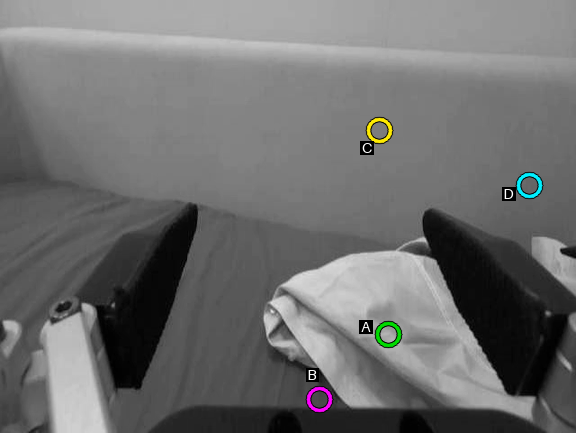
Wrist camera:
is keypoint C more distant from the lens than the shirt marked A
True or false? True.
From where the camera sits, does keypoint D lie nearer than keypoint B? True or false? False.
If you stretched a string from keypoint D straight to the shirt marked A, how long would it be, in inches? Approx. 23.6 inches.
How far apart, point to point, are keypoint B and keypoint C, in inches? Approx. 21.6 inches.
